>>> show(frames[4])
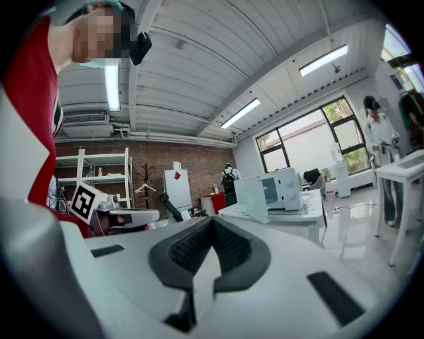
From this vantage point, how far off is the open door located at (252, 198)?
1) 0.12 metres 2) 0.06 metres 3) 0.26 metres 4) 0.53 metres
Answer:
4
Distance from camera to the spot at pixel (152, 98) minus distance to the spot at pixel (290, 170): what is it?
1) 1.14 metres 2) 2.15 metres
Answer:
1
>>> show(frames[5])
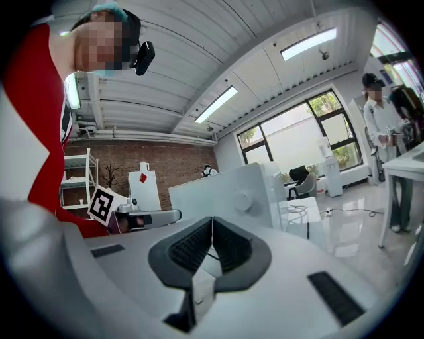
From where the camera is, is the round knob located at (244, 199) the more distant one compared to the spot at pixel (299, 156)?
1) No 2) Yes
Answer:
1
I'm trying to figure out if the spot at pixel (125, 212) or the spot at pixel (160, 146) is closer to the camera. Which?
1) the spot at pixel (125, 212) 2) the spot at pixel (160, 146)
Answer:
1
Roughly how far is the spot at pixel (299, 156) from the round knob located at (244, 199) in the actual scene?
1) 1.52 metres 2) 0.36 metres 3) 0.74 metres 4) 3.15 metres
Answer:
4
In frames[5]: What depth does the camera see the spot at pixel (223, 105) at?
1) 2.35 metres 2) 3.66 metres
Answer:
1
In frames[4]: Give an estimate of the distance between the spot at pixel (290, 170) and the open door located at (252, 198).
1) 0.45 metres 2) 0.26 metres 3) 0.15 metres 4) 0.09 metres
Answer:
2
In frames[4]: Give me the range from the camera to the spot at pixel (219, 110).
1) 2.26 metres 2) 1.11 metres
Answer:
1
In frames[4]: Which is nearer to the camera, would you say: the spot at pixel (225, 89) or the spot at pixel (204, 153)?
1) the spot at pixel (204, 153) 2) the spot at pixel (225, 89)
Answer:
2
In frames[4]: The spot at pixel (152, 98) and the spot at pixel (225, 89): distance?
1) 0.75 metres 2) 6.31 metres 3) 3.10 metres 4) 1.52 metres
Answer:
4
